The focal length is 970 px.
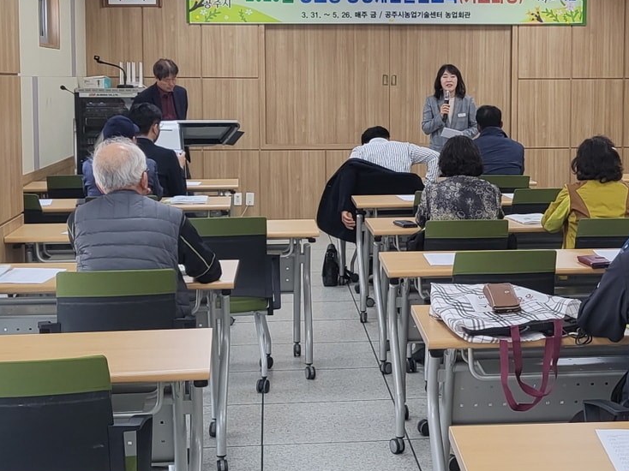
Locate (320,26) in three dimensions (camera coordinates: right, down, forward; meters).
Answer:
(0.07, -2.37, 10.94)

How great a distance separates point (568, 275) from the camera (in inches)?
167

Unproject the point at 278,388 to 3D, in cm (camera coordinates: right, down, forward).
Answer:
(-18, 79, 508)

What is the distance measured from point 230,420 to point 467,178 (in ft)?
5.55

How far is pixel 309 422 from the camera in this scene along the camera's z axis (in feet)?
15.0

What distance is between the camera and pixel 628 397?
271cm

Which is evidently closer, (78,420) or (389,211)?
(78,420)

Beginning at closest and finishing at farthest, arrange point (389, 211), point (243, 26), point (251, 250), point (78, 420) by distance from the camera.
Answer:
point (78, 420) < point (251, 250) < point (389, 211) < point (243, 26)

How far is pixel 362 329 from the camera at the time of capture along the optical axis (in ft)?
20.4

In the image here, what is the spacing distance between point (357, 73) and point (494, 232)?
21.4 ft

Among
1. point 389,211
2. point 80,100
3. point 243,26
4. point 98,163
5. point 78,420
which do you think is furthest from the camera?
point 243,26

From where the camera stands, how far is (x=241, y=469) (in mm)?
4024

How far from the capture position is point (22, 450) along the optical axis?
250 centimetres

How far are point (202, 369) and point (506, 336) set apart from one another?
903 mm

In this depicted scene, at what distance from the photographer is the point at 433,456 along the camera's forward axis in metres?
3.39

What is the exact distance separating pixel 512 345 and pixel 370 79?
332 inches

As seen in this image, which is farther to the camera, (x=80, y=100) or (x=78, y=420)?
(x=80, y=100)

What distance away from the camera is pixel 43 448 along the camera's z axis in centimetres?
250

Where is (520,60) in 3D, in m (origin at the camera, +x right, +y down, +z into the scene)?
(2.39, -2.04, 11.05)

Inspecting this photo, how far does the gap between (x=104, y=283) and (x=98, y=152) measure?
0.57 m

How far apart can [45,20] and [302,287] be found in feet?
15.3

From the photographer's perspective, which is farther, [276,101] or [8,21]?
[276,101]

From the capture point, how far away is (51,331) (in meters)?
3.60
